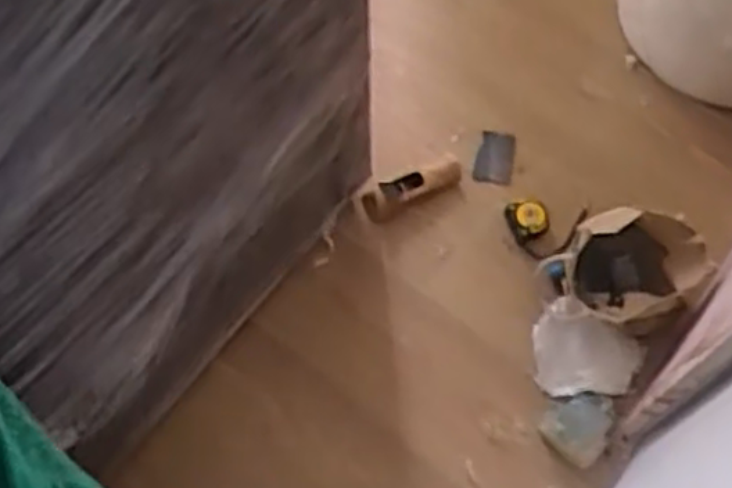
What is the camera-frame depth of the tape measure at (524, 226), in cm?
163.5
